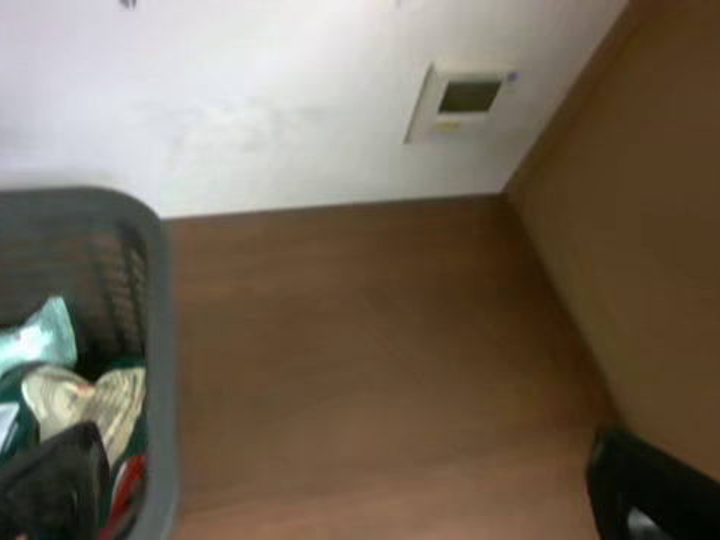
### Which is nearer to the camera, would you say: the spot at [162, 65] or the spot at [11, 404]?
The spot at [11, 404] is the nearer one.

### What is the distance between the spot at [183, 410] and the spot at [407, 183], measured point to point? Measure in centimetres. A rough figure will do.
Close to 48cm.

### The spot at [278, 392] or the spot at [407, 183], farther from camera?
I think the spot at [407, 183].

### distance from camera to the spot at [183, 410]? Measure in centimetres. A rough figure will do.
Roughly 58cm.

### How far off is the spot at [617, 149] from whoever took this picture? Measure in centimetres. A rough figure will do.
I'd say 66cm.

### The spot at [617, 149] from the spot at [59, 47], distance? Measure in centimetres. A rough figure will do.
I get 68cm.

